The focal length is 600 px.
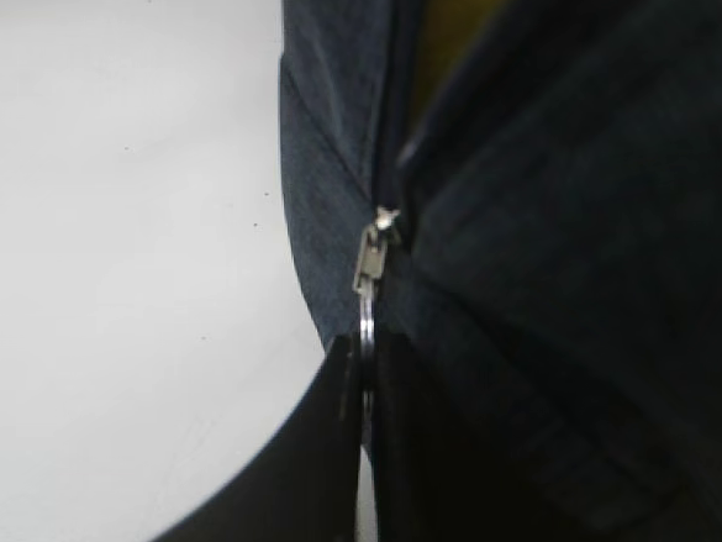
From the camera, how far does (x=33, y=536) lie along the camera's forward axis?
0.163m

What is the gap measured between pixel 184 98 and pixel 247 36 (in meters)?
0.048

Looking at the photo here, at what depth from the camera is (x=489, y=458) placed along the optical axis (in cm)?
7.8

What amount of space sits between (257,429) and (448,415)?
0.340 feet

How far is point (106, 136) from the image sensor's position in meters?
0.241

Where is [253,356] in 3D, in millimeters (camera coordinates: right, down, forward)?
(-34, 27, 192)

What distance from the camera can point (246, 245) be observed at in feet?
0.705

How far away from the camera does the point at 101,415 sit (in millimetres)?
181

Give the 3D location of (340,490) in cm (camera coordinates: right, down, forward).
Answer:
(-0.2, 2.5, 7.0)

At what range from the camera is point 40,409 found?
0.596 ft

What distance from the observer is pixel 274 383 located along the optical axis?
187 mm

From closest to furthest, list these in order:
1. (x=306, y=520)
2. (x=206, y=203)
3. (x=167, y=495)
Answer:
(x=306, y=520) → (x=167, y=495) → (x=206, y=203)

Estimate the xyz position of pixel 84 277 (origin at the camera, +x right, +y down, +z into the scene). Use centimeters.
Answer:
(-9.2, 0.2, 20.6)

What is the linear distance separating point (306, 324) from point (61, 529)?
8.6 centimetres

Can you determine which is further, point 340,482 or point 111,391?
point 111,391

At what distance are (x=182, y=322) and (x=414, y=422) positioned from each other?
12.9cm

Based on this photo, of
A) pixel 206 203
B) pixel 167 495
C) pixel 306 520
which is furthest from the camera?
pixel 206 203

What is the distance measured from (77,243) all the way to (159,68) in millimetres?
94

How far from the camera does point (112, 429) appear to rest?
0.179 meters

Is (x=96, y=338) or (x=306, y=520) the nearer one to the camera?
(x=306, y=520)

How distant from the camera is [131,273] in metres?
0.207
